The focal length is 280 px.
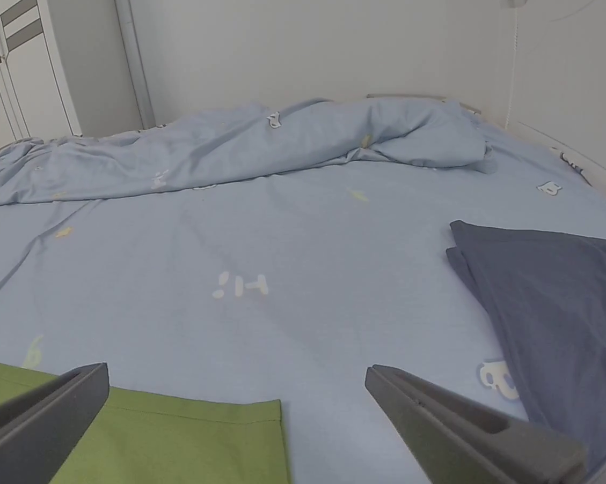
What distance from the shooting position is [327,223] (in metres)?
0.33

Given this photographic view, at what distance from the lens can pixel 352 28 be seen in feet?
3.68

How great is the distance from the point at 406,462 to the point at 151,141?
0.60 meters

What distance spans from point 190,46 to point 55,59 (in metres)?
0.66

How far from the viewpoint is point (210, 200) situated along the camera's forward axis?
38.6cm

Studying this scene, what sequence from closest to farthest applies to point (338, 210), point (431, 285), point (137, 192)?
1. point (431, 285)
2. point (338, 210)
3. point (137, 192)

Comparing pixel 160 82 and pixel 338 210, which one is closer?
pixel 338 210

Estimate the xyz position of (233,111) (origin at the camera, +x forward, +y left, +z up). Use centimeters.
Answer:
(62.7, 15.9, 32.2)

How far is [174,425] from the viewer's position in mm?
137

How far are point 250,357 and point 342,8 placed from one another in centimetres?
146.5

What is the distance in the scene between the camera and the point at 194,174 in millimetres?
422

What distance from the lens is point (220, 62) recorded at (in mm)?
1181

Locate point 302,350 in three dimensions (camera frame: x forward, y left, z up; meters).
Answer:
(0.195, -0.002, -0.077)

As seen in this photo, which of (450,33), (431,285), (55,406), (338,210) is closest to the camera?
(55,406)

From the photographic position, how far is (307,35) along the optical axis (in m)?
1.13

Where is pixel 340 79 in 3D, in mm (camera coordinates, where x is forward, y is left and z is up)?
(1257, -212, 778)

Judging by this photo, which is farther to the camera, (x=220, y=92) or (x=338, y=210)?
(x=220, y=92)

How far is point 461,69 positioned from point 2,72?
82.13 inches

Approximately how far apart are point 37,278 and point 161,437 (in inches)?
10.23

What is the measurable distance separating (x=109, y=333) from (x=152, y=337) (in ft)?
0.13

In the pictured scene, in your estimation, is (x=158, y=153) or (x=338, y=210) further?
(x=158, y=153)

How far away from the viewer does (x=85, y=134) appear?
0.86 m

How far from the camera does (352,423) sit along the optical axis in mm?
154
